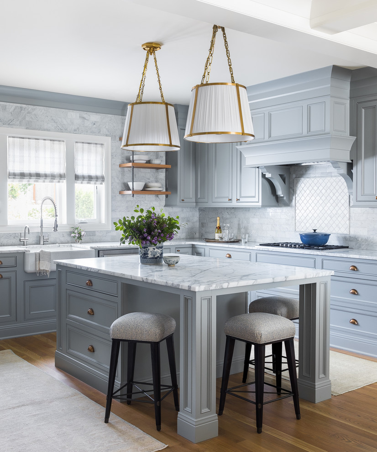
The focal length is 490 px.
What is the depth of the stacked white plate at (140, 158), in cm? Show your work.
Edge pixels: (129, 158), (149, 159)
True size: about 25.4 cm
Size in the image = sqrt((149 - 129)^2 + (159 - 158)^2) = 20 px
Distance = focal length * true size / size in the image = 490 * 25.4 / 20 = 622.3 cm
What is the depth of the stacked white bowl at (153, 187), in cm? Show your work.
Edge pixels: (144, 186), (163, 186)
True size: about 25.3 cm
Size in the image = 163 - 144 = 19 px
Distance = focal length * true size / size in the image = 490 * 25.3 / 19 = 652.5 cm
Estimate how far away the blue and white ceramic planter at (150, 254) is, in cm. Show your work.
Edge pixels: (138, 253), (163, 253)
True size: about 18.6 cm
Size in the image = 163 - 138 = 25 px
Distance = focal length * true size / size in the image = 490 * 18.6 / 25 = 364.6 cm
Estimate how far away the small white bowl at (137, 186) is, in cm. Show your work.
Edge pixels: (127, 184), (144, 184)
True size: about 22.2 cm
Size in the image = 144 - 127 = 17 px
Distance = focal length * true size / size in the image = 490 * 22.2 / 17 = 639.9 cm
